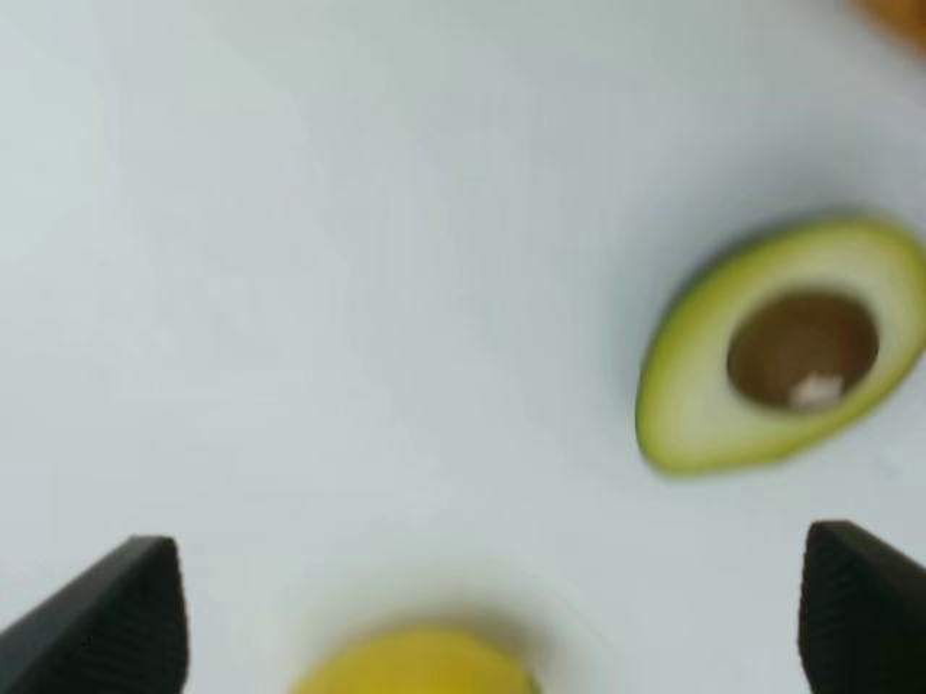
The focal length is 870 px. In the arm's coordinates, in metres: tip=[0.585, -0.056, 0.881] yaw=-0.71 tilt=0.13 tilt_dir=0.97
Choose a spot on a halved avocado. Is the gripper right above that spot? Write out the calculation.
Halved avocado: at (782, 347)
Spot straight below the gripper: (481, 325)
Error right in the picture ~ 0.076 m
Error up in the picture ~ 0.003 m
Picture right, in the arm's axes = (cos(yaw), sin(yaw)) = (cos(-0.71), sin(-0.71)) = (0.758, -0.652)
Picture up, in the arm's axes = (-sin(yaw), cos(yaw)) = (0.652, 0.758)
Move = error right * picture right + error up * picture up = 0.076 * (0.758, -0.652) + 0.003 * (0.652, 0.758) = (0.060, -0.047) m
Goal = tip + move = (0.585, -0.056) + (0.060, -0.047) = (0.645, -0.103) m
Distance to move = sqrt(0.060**2 + (-0.047)**2) = 0.076 m
Lined up (within 0.02 m)? 0.076 >= 0.02, so no
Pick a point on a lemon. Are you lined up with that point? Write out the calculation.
Lemon: at (413, 662)
Spot straight below the gripper: (481, 325)
Error right in the picture ~ -0.021 m
Error up in the picture ~ -0.100 m
Picture right, in the arm's axes = (cos(yaw), sin(yaw)) = (cos(-0.71), sin(-0.71)) = (0.758, -0.652)
Picture up, in the arm's axes = (-sin(yaw), cos(yaw)) = (0.652, 0.758)
Move = error right * picture right + error up * picture up = -0.021 * (0.758, -0.652) + (-0.100) * (0.652, 0.758) = (-0.081, -0.062) m
Goal = tip + move = (0.585, -0.056) + (-0.081, -0.062) = (0.504, -0.118) m
Distance to move = sqrt((-0.081)**2 + (-0.062)**2) = 0.102 m
Lined up (within 0.02 m)? 0.102 >= 0.02, so no
